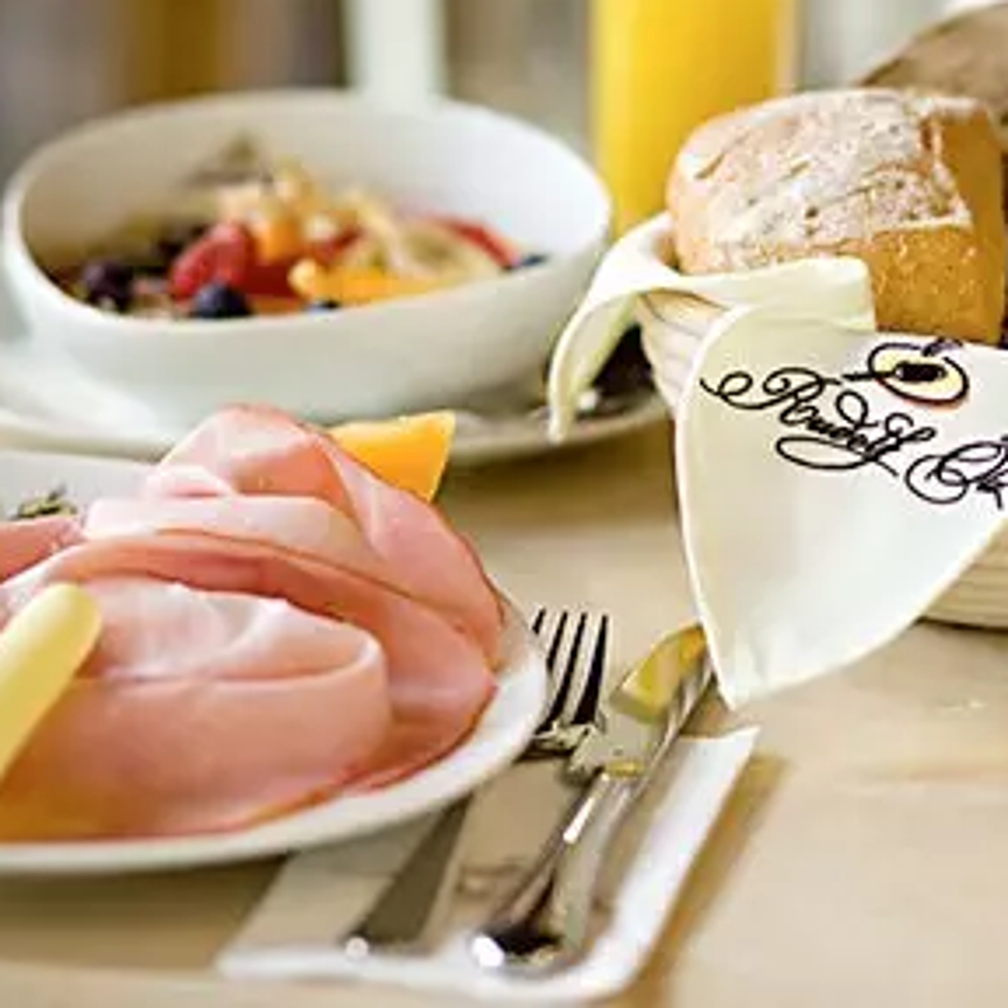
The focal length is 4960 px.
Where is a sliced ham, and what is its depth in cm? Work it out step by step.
Position in the image: (239, 638)
Endpoints: (1, 785), (477, 568)
Span in the image = sqrt((477 - 1)^2 + (785 - 568)^2) = 523 px
Physical span: about 13.7 cm
Depth = focal length * physical span / span in the image = 4960 * 13.7 / 523 = 129.9 cm
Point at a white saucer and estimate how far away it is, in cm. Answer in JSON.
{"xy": [127, 425], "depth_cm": 162.5}
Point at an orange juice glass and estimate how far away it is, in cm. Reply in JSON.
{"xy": [687, 15], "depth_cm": 186.9}
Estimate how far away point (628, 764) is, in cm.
134.1
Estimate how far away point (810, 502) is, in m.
1.388
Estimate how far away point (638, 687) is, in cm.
139.8
